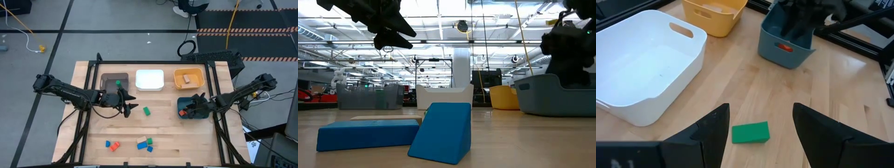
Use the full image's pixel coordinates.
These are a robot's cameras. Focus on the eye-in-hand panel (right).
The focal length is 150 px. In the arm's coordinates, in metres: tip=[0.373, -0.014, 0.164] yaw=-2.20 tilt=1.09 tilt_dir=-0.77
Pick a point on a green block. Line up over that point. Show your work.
Green block: at (750, 133)
Going straight down, the gripper lands at: (726, 167)
Error right in the picture ≈ 0.035 m
Error up in the picture ≈ 0.051 m
Picture right, in the arm's axes = (cos(yaw), sin(yaw)) = (cos(-2.20), sin(-2.20)) = (-0.589, -0.808)
Picture up, in the arm's axes = (-sin(yaw), cos(yaw)) = (0.808, -0.589)
Move = error right × picture right + error up × picture up = 0.035 × (-0.589, -0.808) + 0.051 × (0.808, -0.589) = (0.021, -0.058) m
Target = tip + move = (0.373, -0.014) + (0.021, -0.058) = (0.394, -0.072) m
Length of the move = √(0.021² + (-0.058)²) = 0.062 m
Lined up before moving (within 0.02 m)? 0.062 ≥ 0.02, so no
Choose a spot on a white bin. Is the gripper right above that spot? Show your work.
White bin: at (642, 70)
Going straight down, the gripper lands at: (726, 167)
Error right in the picture ≈ -0.183 m
Error up in the picture ≈ 0.161 m
Picture right, in the arm's axes = (cos(yaw), sin(yaw)) = (cos(-2.20), sin(-2.20)) = (-0.589, -0.808)
Picture up, in the arm's axes = (-sin(yaw), cos(yaw)) = (0.808, -0.589)
Move = error right × picture right + error up × picture up = -0.183 × (-0.589, -0.808) + 0.161 × (0.808, -0.589) = (0.238, 0.053) m
Target = tip + move = (0.373, -0.014) + (0.238, 0.053) = (0.611, 0.039) m
Length of the move = √(0.238² + 0.053²) = 0.244 m
Lined up (within 0.02 m)? 0.244 ≥ 0.02, so no
